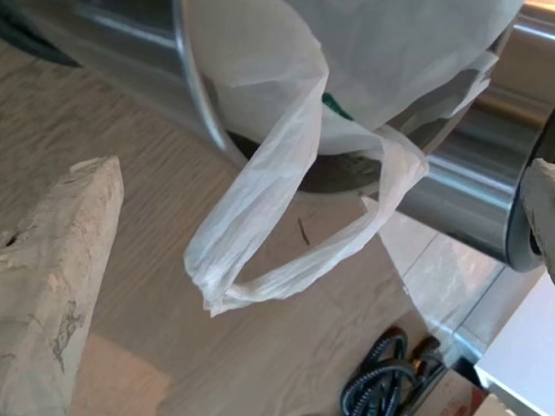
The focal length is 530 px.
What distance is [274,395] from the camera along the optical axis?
90.7cm

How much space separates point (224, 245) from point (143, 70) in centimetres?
6.9

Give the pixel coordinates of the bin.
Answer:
[110, 11]

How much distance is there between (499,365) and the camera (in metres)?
1.197

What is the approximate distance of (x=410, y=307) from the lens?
3.625 feet

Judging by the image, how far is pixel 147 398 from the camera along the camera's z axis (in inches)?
27.35

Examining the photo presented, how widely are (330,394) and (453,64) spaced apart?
902mm

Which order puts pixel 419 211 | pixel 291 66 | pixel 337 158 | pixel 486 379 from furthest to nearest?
1. pixel 486 379
2. pixel 419 211
3. pixel 337 158
4. pixel 291 66

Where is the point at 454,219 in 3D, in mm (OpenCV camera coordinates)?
(145, 10, 428)

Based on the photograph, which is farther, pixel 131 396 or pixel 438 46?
pixel 131 396

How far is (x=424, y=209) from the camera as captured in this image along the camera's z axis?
17.71 inches

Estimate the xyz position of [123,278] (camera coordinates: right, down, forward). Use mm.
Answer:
(-170, 78, 582)

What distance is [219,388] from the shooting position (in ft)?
2.597

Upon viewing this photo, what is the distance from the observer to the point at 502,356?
120.1 cm

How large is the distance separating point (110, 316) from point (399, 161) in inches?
18.35

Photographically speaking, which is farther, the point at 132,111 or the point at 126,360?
the point at 126,360

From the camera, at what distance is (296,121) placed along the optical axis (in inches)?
6.49

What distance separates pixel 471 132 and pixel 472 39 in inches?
5.80
